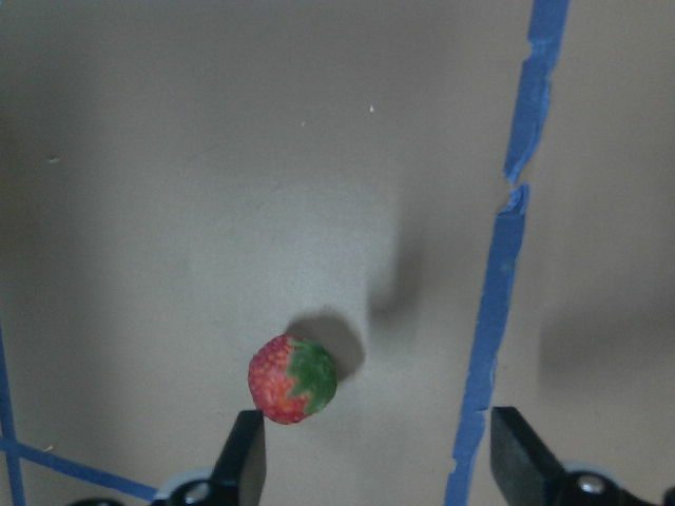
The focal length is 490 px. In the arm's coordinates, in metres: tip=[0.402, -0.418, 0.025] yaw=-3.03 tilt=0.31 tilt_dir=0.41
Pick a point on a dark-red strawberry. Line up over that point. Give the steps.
Dark-red strawberry: pixel (291, 371)
Where the gripper would land: (394, 388)
Gap right in the picture ~ -0.032 m
Gap up in the picture ~ 0.015 m
Picture right, in the arm's axes = (cos(yaw), sin(yaw)) = (cos(-3.03), sin(-3.03)) = (-0.994, -0.111)
Picture up, in the arm's axes = (-sin(yaw), cos(yaw)) = (0.111, -0.994)
Move = gap right * picture right + gap up * picture up = -0.032 * (-0.994, -0.111) + 0.015 * (0.111, -0.994) = (0.033, -0.011) m
New position = tip + move = (0.402, -0.418) + (0.033, -0.011) = (0.435, -0.429) m
Length of the move = sqrt(0.033**2 + (-0.011)**2) = 0.035 m
Lined up already (within 0.02 m)? 0.035 >= 0.02, so no
